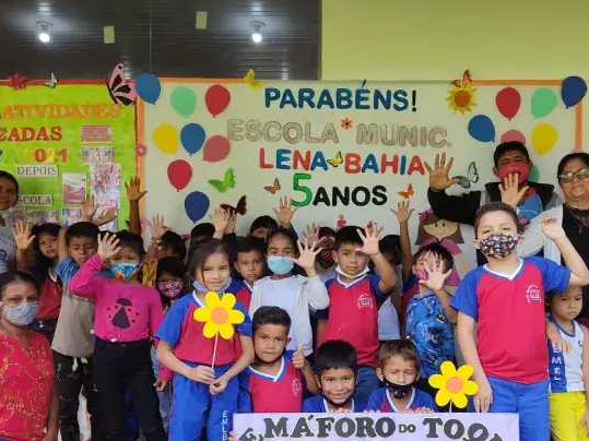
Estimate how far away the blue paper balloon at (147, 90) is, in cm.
489.8
